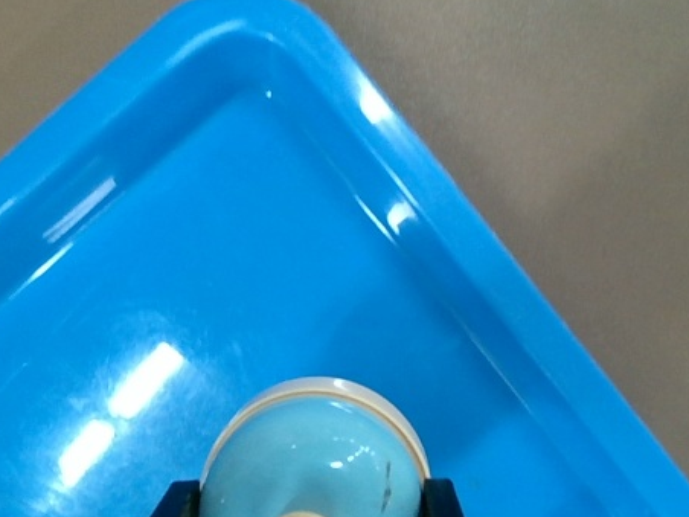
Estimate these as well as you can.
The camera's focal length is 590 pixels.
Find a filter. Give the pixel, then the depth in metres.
I can't spot any filter.
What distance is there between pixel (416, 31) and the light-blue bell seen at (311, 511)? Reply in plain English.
About 0.163 meters.
